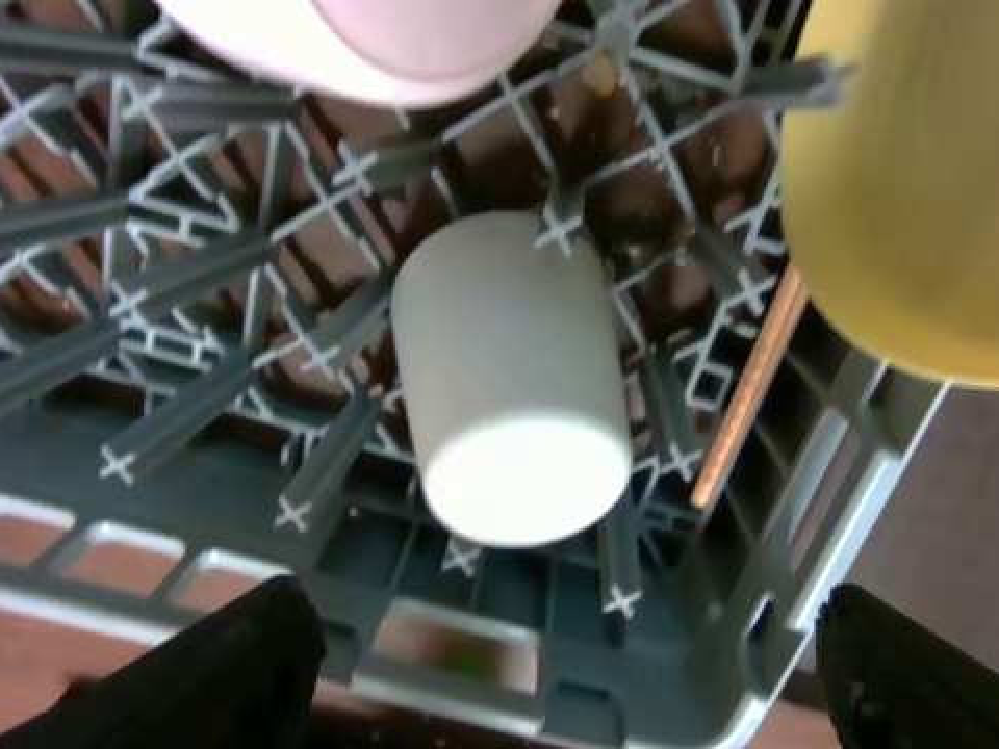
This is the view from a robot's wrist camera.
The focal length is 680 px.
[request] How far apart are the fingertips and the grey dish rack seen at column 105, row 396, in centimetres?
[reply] Close to 27.8 centimetres.
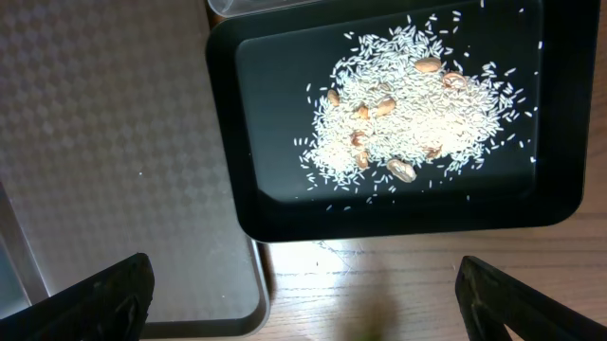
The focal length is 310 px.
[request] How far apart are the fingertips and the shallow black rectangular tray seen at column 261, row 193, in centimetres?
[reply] Close to 21.4 centimetres.
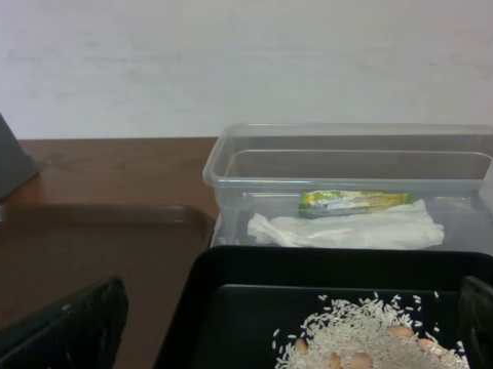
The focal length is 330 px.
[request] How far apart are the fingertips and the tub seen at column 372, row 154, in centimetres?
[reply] Close to 32.6 centimetres.
